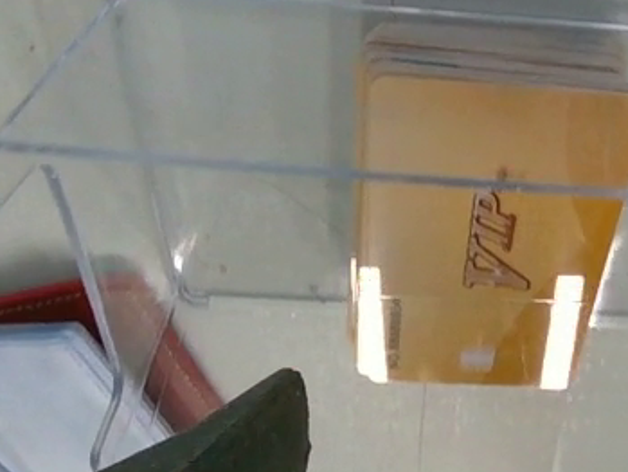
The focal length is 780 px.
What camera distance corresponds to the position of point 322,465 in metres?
0.278

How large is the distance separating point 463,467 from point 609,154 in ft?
0.518

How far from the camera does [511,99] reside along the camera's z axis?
0.145 meters

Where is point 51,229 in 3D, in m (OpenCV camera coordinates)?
(-0.067, -0.001, 0.222)

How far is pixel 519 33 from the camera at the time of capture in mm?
165

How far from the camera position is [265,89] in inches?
7.29

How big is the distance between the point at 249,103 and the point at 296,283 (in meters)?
0.057

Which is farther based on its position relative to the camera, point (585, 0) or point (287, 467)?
point (585, 0)

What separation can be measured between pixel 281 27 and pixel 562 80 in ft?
0.207

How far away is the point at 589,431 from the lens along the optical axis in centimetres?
25.0

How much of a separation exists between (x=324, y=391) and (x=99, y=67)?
0.390 ft

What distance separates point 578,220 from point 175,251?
0.364 ft

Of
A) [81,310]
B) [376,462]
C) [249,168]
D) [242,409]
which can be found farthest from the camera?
[376,462]

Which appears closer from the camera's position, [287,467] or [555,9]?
[287,467]

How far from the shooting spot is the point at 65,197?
0.702 ft

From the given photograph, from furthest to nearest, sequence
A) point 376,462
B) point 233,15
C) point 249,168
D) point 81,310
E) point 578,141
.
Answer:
point 376,462, point 81,310, point 249,168, point 233,15, point 578,141

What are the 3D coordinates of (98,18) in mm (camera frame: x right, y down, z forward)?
(-44, -46, 181)

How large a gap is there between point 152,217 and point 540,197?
10.4 centimetres

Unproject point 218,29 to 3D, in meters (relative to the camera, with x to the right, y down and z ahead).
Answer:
(-0.019, -0.044, 0.178)

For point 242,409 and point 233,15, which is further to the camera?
point 233,15

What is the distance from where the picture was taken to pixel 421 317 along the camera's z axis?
0.184 meters

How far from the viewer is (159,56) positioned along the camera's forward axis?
0.184m

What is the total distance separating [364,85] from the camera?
0.494 feet
